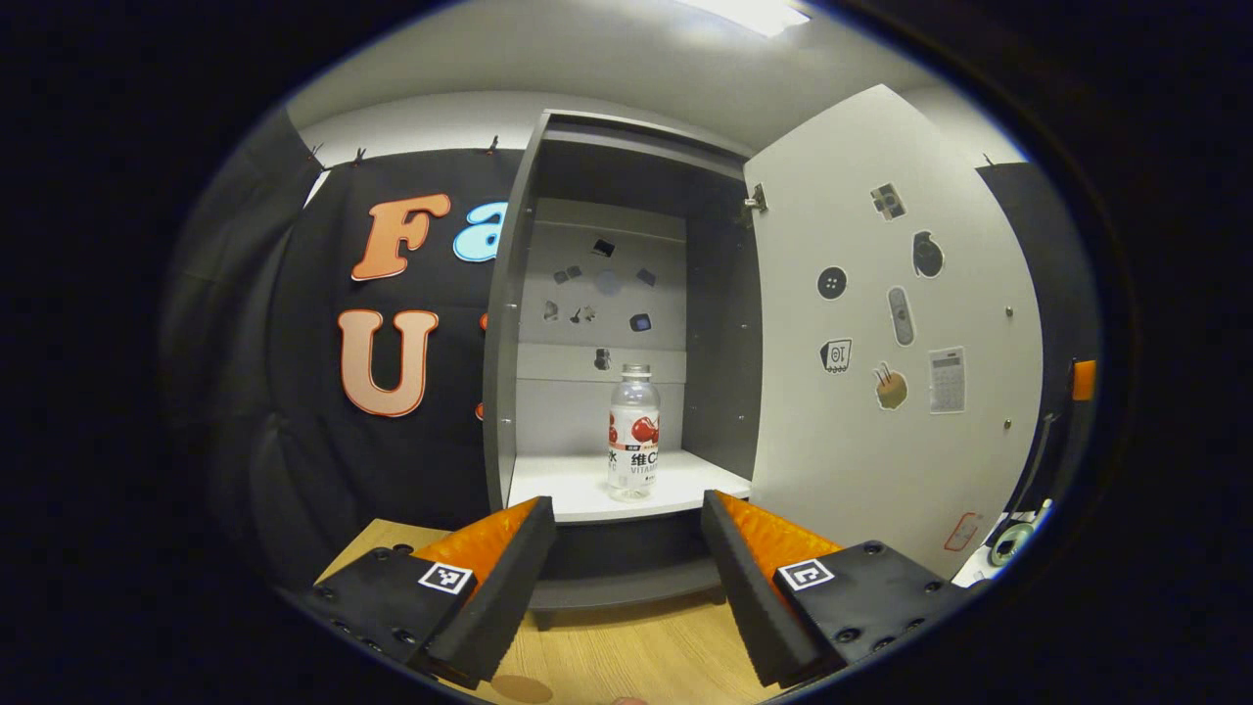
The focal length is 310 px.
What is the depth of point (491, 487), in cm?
28.0
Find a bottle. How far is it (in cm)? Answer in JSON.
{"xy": [637, 399], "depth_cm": 37.7}
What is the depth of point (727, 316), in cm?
50.4
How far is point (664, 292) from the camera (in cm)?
65.5
